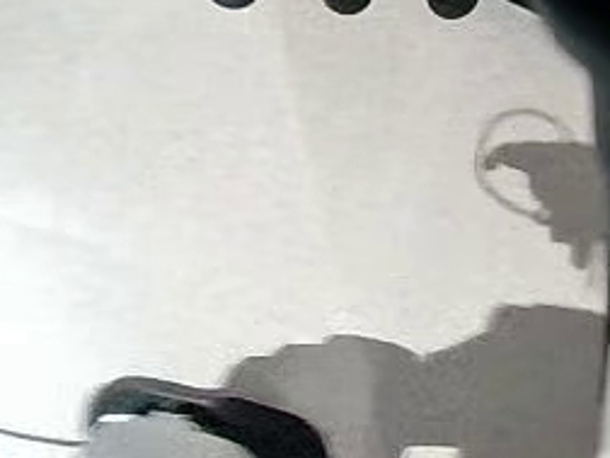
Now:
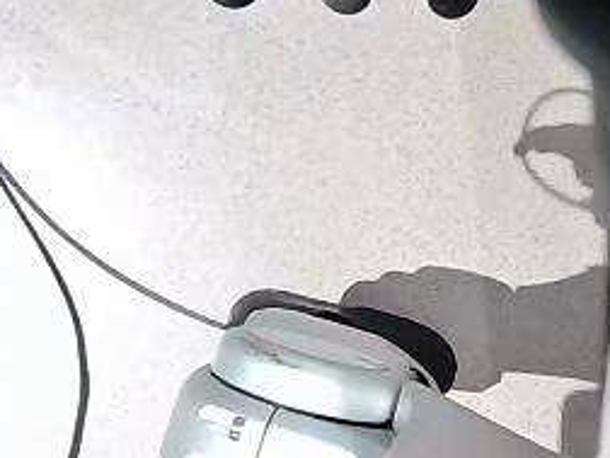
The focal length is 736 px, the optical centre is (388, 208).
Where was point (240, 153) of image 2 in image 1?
[74, 256]
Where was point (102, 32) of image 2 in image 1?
out of view
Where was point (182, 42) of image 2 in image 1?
out of view
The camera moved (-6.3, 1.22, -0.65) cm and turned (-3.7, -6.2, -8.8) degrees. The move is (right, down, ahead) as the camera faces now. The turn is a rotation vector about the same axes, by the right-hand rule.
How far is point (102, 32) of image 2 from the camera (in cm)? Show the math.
Same point in image 1: out of view, so can't triangulate
Depth by eye ~ 63.8 cm
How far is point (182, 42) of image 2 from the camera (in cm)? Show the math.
Same point in image 1: out of view, so can't triangulate
Depth by eye ~ 64.9 cm
